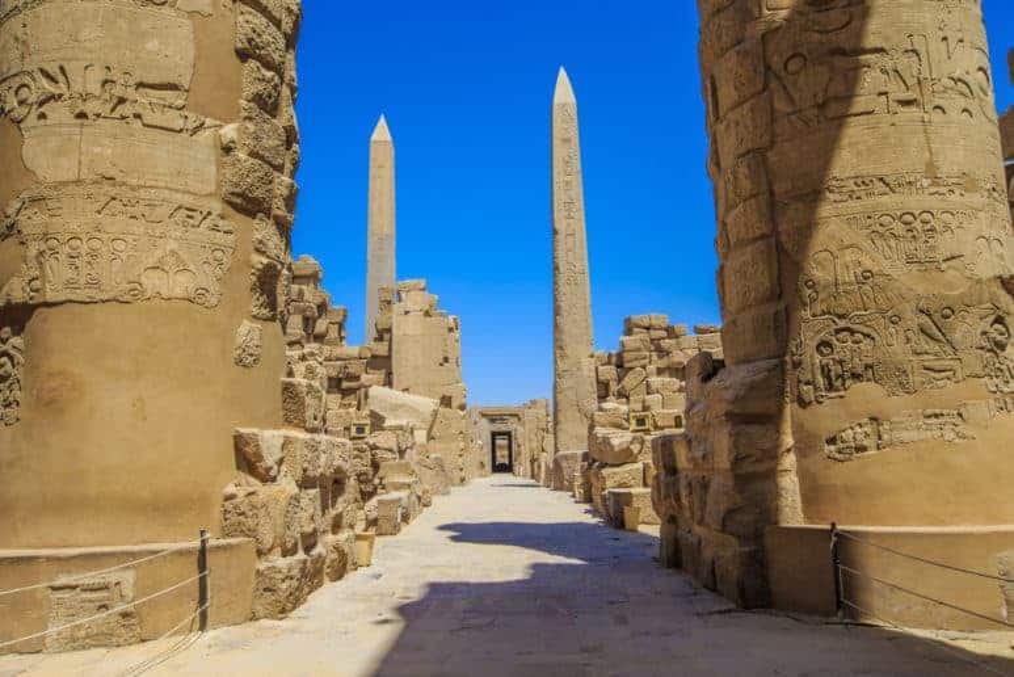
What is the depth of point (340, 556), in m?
6.109
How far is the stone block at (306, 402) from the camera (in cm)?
541.4
